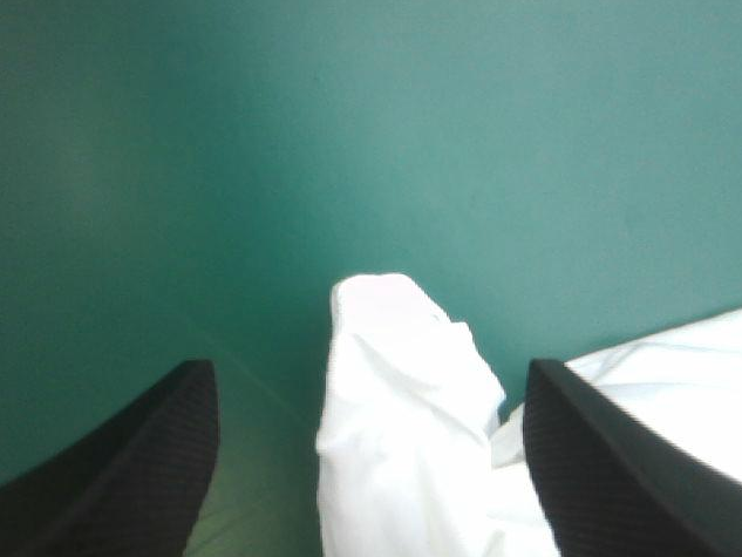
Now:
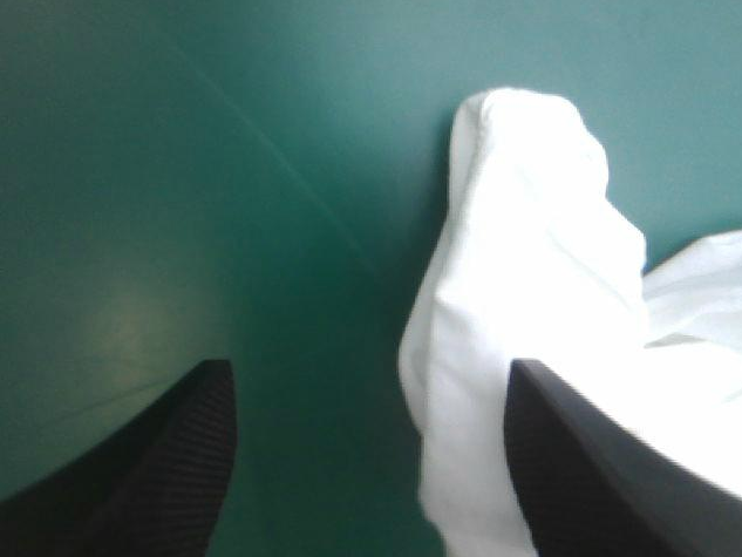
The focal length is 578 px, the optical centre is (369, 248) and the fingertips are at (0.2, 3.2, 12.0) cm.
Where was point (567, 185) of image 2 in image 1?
[415, 343]
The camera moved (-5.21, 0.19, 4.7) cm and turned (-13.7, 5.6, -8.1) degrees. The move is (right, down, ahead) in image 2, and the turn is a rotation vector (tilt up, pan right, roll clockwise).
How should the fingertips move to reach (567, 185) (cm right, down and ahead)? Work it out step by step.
Match in image 1: (415, 343)
Lens distortion: small
With the camera's turn undone = (415, 343) rotated by (13.7, -5.6, 8.1) degrees = (354, 206)
Shift in x = 354 - 567 = -213 px
Pixels from centre = 354 - 369 = -15 px
Depth = (focal length × move right - pixels from centre × move ahead) / shift = (578 × (-5.21) - (-15) × 4.7) / (-213) = (-3011.38 - (-70.5)) / (-213) = -2940.88 / (-213) = 13.8 cm
Right of the camera = (x - centre x) × depth / focal length = (567 - 369) × 13.8 / 578 = 4.7 cm
Down from the camera = (y - centre y) × depth / focal length = (185 - 248) × 13.8 / 578 = -1.5 cm
Offset = (right, down, depth) - fingertips = (4.7, -1.5, 13.8) - (0.2, 3.2, 12.0) = (4.5, -4.7, 1.8) cm
Between the fingers? no
